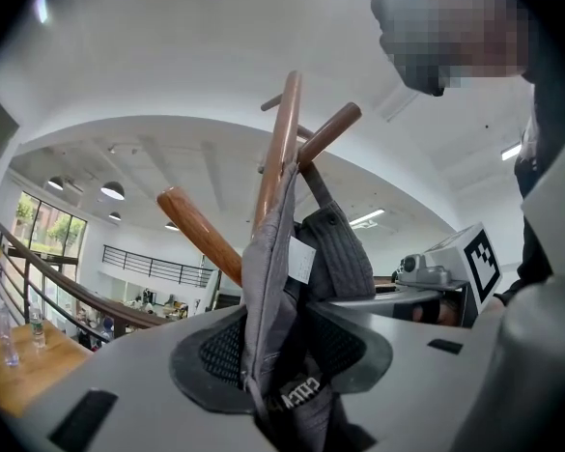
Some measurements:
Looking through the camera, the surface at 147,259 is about 508.8 centimetres away.
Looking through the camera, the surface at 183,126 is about 79.0 centimetres away.
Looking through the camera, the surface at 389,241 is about 451.6 centimetres away.
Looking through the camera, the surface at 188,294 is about 543.3 centimetres away.
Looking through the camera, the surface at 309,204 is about 462.1 centimetres away.
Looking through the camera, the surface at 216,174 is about 369.7 centimetres away.
